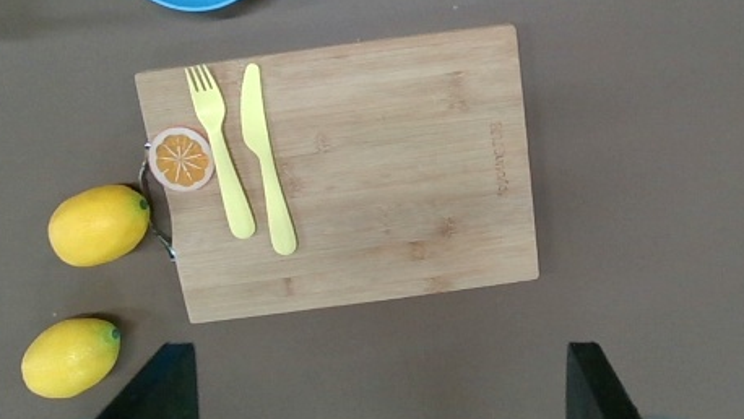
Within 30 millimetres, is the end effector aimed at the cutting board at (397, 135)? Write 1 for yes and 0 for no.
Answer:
1
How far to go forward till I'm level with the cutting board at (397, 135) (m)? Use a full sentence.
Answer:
The forward offset of the cutting board at (397, 135) from the gripper's fingertips along the gripper's pointing direction is 0.393 metres.
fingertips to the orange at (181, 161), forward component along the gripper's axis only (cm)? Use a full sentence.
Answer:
The gripper's remaining advance to be level with the orange at (181, 161) is 38.4 centimetres.
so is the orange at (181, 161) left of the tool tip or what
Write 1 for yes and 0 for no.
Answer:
1
